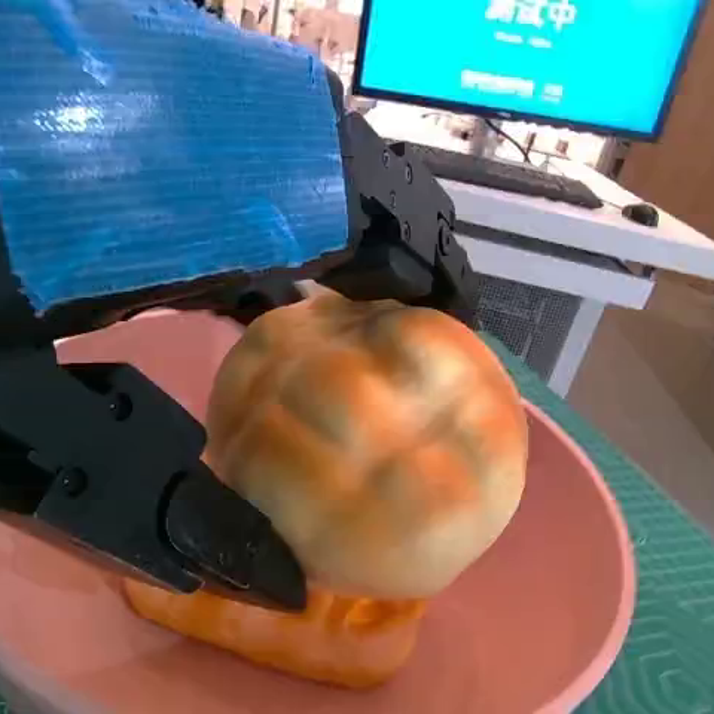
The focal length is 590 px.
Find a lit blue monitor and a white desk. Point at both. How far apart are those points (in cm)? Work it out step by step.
Lit blue monitor: at (533, 51), depth ≈ 104.4 cm
White desk: at (548, 208), depth ≈ 100.8 cm
Gap across the image ≈ 29.6 cm
Depth gap = 104.4 - 100.8 = 3.6 cm
Distance = sqrt(gap across the image^2 + depth gap^2) = sqrt(29.6^2 + 3.6^2) = 29.8 cm
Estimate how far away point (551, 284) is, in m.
1.052
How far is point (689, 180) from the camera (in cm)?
347.6
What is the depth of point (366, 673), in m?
0.186
